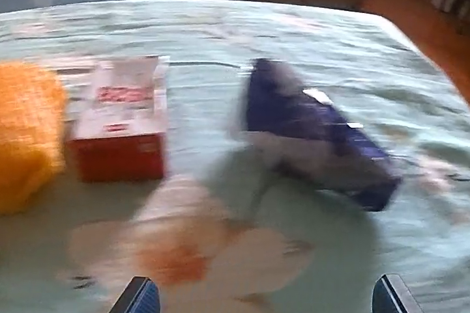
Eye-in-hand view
Along whichever side is longest, how long is the blue wrapper?

Estimated 9.2 centimeters.

width of the blue wrapper?

It's about 4.3 centimeters across.

Next, the distance between the blue wrapper at x=294, y=125 and the red box at x=117, y=140.

My estimate is 8.8 centimeters.

